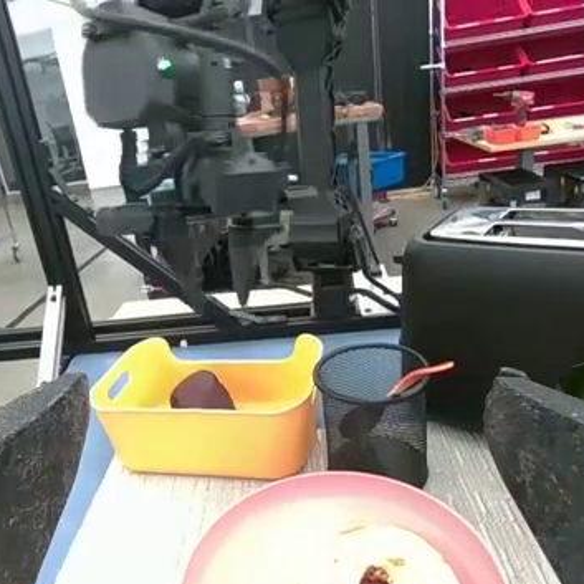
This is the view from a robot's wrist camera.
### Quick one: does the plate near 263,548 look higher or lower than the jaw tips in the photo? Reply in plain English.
The plate near 263,548 is lower in the photo.

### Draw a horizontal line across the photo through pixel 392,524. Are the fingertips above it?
Yes.

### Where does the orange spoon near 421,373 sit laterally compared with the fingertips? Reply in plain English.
Lining my fingers up with the orange spoon near 421,373 takes a sideways move of 128 millimeters right.

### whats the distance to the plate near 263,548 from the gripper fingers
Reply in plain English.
The straight-line distance between the gripper tips and the plate near 263,548 is 304 millimeters.

